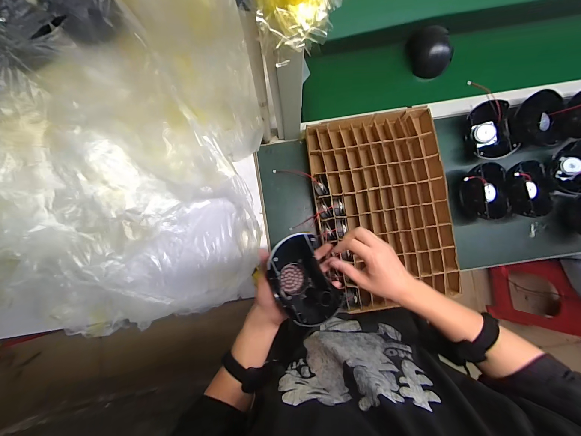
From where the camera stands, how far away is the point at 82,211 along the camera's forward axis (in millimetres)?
540

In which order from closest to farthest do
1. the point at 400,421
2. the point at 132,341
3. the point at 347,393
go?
the point at 400,421 < the point at 347,393 < the point at 132,341

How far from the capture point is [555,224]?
25.20 inches

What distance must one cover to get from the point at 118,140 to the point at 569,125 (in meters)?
1.019

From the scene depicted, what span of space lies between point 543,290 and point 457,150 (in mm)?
1044

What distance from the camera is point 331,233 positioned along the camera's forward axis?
623 mm

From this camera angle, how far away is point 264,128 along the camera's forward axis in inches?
24.00

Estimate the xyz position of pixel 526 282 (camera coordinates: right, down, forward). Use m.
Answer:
(1.164, 0.315, 1.289)

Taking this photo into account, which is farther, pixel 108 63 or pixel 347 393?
pixel 108 63

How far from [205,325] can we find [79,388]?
0.659 m

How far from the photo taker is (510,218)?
66.2 cm

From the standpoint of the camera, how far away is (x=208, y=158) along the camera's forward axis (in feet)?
1.807

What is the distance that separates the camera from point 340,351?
364 mm

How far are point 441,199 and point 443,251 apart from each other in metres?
0.131

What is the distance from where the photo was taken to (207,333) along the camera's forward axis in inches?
64.03

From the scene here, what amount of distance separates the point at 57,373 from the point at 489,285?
2471 millimetres

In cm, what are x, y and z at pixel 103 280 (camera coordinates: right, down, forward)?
(-39.3, 13.2, 55.1)

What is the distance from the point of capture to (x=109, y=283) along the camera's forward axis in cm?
55.9

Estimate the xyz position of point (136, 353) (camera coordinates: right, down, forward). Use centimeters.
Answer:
(-88.1, 77.4, 149.6)

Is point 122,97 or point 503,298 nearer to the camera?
point 122,97

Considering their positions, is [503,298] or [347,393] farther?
[503,298]

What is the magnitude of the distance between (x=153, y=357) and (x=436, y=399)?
1696 millimetres

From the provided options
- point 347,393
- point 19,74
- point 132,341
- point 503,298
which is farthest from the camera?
point 132,341
